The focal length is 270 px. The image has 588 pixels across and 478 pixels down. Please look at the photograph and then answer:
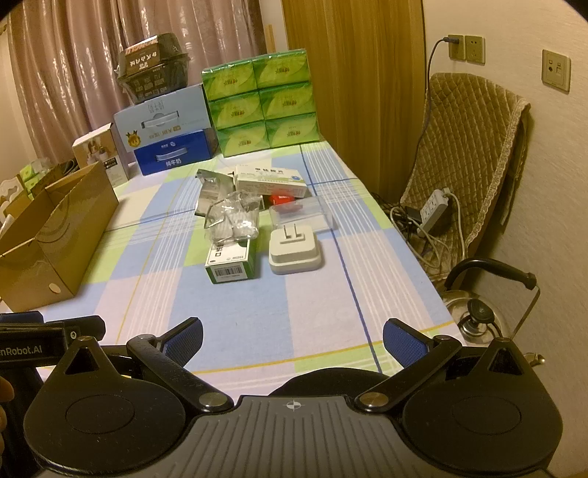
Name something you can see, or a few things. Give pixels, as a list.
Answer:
- kettle (477, 313)

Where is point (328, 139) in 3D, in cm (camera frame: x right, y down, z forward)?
(12.6, -40.9, 91.4)

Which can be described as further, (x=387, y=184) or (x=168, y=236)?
(x=387, y=184)

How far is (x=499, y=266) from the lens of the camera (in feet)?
1.085

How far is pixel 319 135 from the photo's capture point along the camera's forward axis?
0.674 metres

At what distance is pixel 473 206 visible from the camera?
64.7cm

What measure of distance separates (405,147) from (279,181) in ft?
2.485

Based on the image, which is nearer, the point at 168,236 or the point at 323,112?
the point at 168,236

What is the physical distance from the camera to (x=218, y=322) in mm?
298

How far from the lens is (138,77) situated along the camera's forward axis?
52.3 centimetres

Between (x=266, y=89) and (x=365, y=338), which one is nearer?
(x=365, y=338)

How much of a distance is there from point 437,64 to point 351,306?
936 millimetres

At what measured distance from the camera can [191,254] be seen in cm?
40.4

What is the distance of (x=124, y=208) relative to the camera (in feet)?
1.893

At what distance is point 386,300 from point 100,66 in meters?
1.970

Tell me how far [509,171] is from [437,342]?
2.418 ft

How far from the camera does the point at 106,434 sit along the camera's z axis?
37 millimetres

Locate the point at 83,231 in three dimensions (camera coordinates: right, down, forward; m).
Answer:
(-0.409, -0.044, 0.423)
